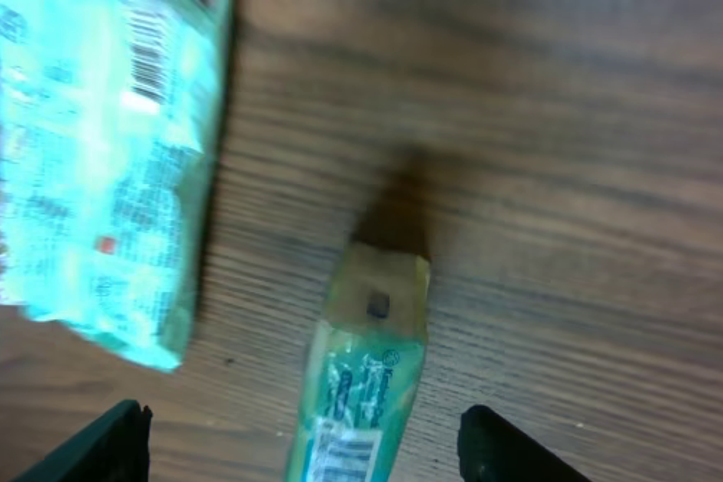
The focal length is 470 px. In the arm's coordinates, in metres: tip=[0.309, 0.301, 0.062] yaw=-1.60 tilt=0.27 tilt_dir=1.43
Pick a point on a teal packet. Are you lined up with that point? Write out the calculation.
Teal packet: at (367, 353)
Where the gripper would land: (334, 379)
Offset right in the picture ≈ 0.008 m
Offset up in the picture ≈ 0.008 m
Picture right, in the arm's axes = (cos(yaw), sin(yaw)) = (cos(-1.60), sin(-1.60)) = (-0.029, -1.000)
Picture up, in the arm's axes = (-sin(yaw), cos(yaw)) = (1.000, -0.029)
Move = offset right × picture right + offset up × picture up = 0.008 × (-0.029, -1.000) + 0.008 × (1.000, -0.029) = (0.008, -0.008) m
Goal = tip + move = (0.309, 0.301) + (0.008, -0.008) = (0.317, 0.293) m
Distance to move = √(0.008² + (-0.008)²) = 0.011 m
Lined up (within 0.02 m)? 0.011 < 0.02, so yes
